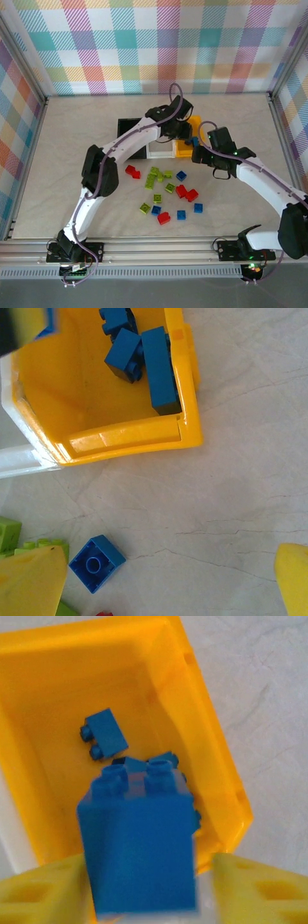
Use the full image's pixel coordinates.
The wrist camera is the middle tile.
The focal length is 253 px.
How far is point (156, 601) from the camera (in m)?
0.210
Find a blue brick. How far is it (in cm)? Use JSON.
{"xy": [96, 562], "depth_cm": 20.9}
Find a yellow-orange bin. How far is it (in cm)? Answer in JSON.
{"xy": [130, 439], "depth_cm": 19.1}
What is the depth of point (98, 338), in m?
0.246
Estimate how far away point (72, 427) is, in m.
0.216
